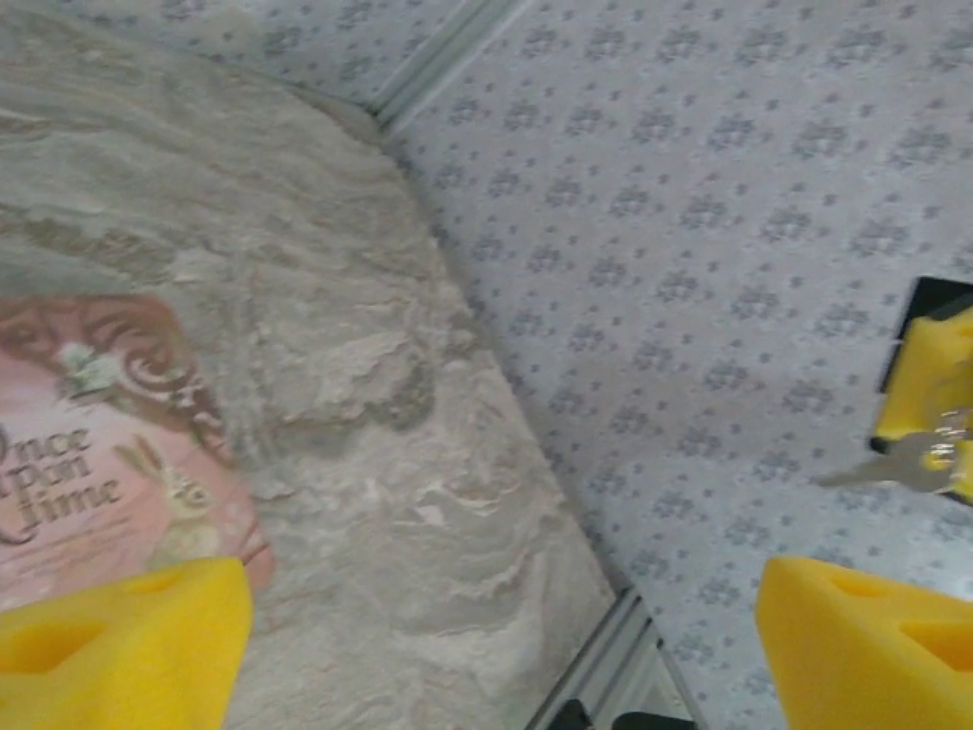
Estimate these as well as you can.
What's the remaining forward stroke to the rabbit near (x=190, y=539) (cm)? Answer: That'd be 16 centimeters.
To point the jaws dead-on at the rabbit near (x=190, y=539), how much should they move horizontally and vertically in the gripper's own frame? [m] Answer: The gripper should go 0.15 meters left and 0.13 meters down.
